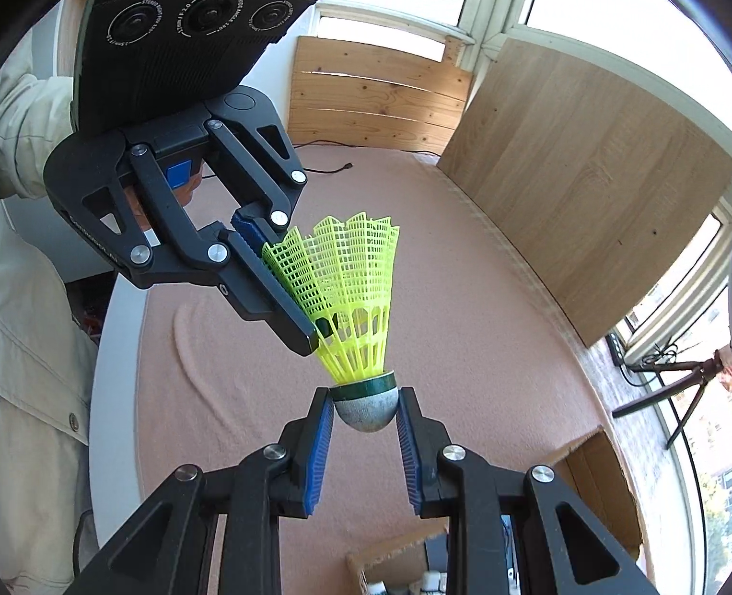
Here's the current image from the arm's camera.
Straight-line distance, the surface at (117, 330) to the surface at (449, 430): 37 cm.
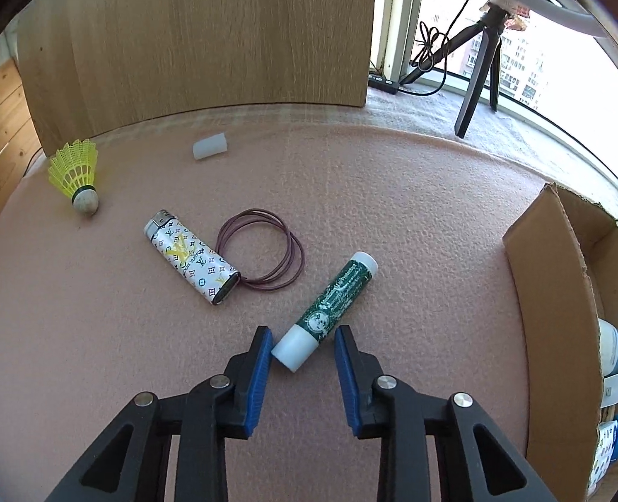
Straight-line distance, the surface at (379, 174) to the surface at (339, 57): 15 cm.
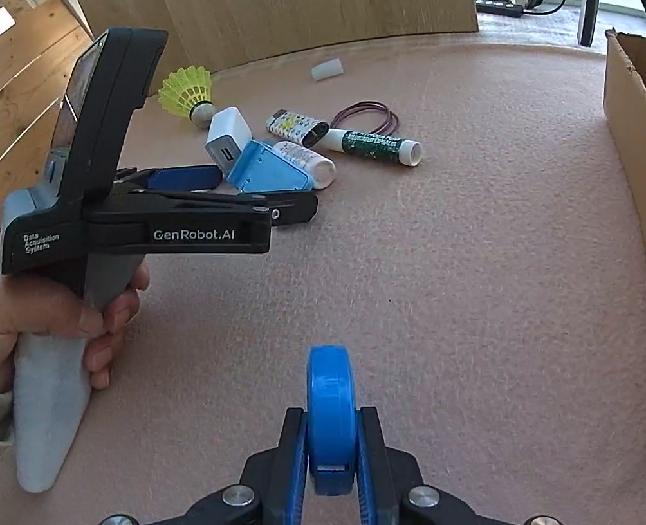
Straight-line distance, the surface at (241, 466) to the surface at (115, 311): 11 cm.
